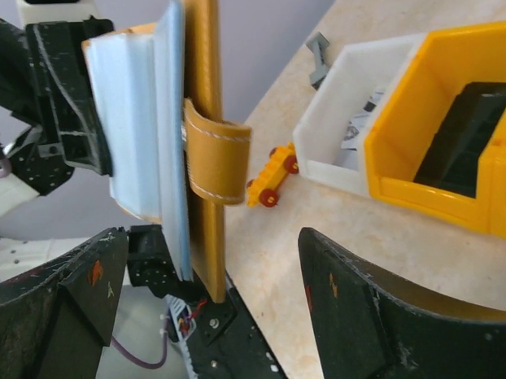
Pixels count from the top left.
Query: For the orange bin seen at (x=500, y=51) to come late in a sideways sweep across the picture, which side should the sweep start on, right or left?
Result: left
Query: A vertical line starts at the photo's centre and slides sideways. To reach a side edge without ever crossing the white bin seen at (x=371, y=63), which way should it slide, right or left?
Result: left
